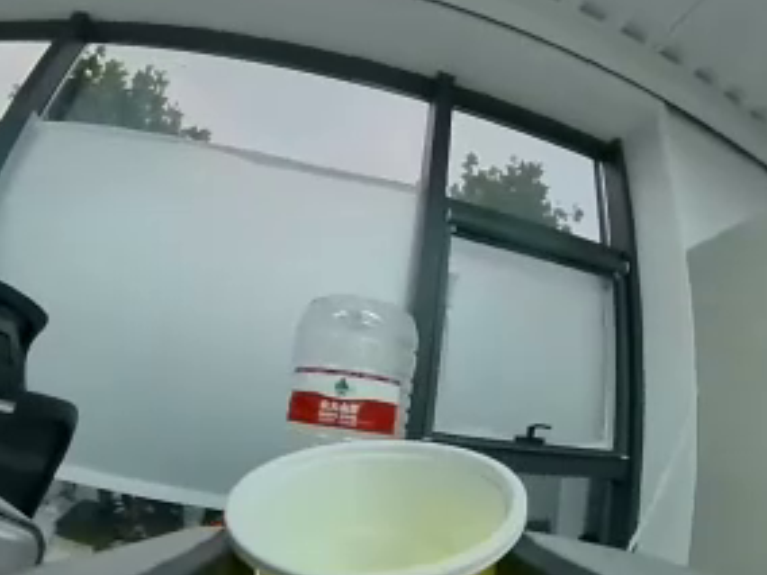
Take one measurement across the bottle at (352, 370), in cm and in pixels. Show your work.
True size ≈ 20.7 cm
Edge pixels: (295, 365), (411, 376)
Size in the image = sqrt((411 - 295)^2 + (376 - 365)^2) = 117 px
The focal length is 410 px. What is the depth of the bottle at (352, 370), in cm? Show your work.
Distance from the camera = focal length * true size / size in the image = 410 * 20.7 / 117 = 72.5 cm
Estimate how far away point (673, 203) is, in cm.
133.6
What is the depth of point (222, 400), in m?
1.180
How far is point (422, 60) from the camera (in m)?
1.508
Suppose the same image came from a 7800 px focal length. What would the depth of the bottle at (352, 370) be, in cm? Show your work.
Distance from the camera = focal length * true size / size in the image = 7800 * 20.7 / 117 = 1380.0 cm
